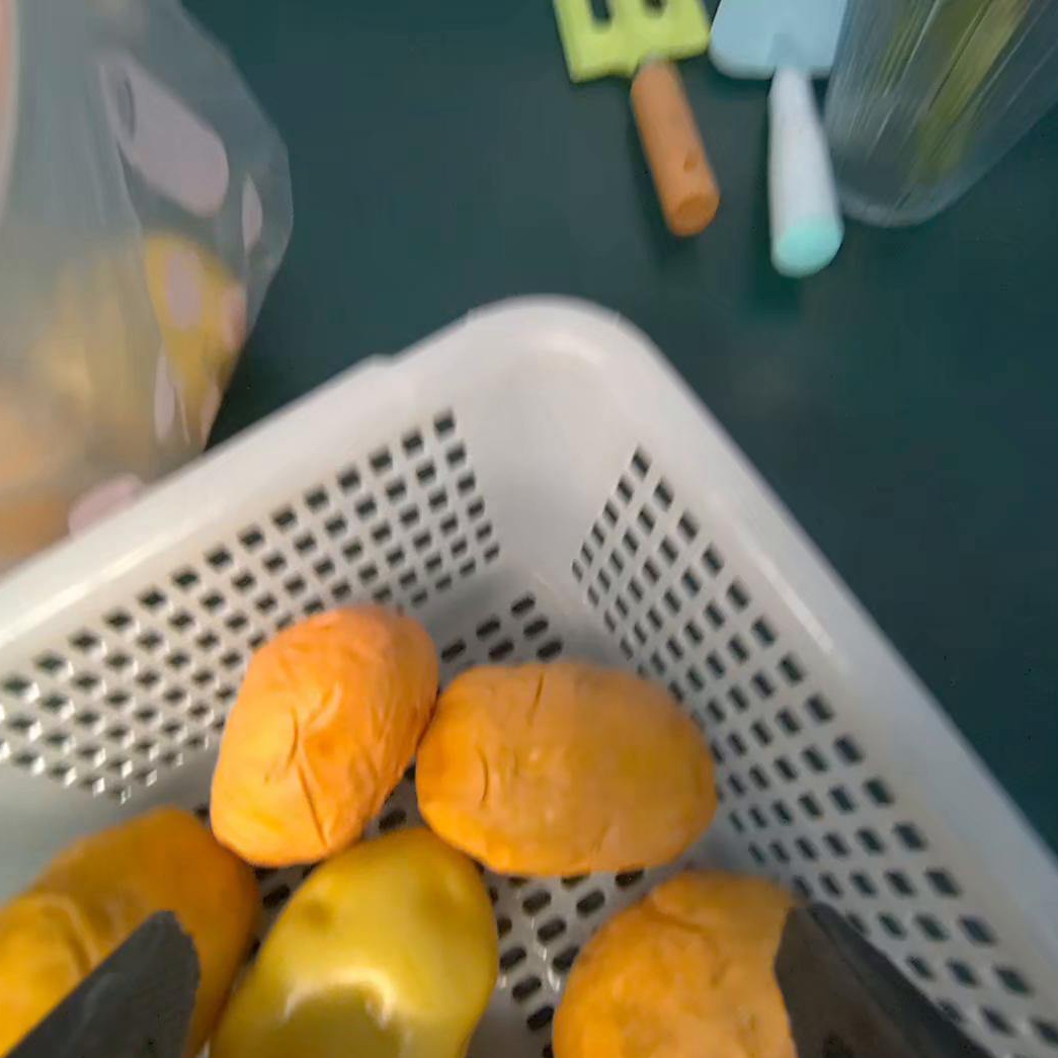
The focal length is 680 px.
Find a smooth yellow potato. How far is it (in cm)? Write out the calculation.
Position in the image: (361, 999)
Edges: (269, 933), (470, 1040)
Apparent span = sqrt((470 - 269)^2 + (1040 - 933)^2) = 228 px
Real span: about 6.5 cm
Depth = focal length * real span / apparent span = 680 * 6.5 / 228 = 19.4 cm
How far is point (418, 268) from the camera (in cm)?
32.3
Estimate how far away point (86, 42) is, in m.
0.17
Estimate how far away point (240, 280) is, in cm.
25.7
